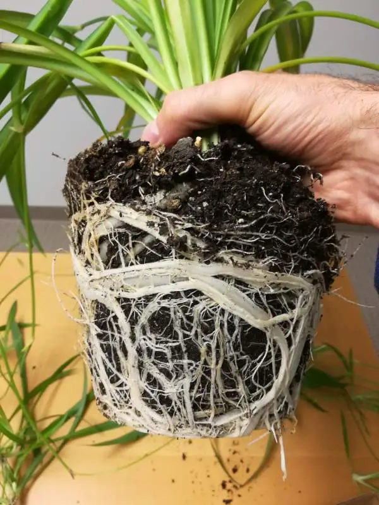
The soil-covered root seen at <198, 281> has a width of one hundred twenty-five millimetres.
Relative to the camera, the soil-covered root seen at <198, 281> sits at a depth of three hundred one millimetres.
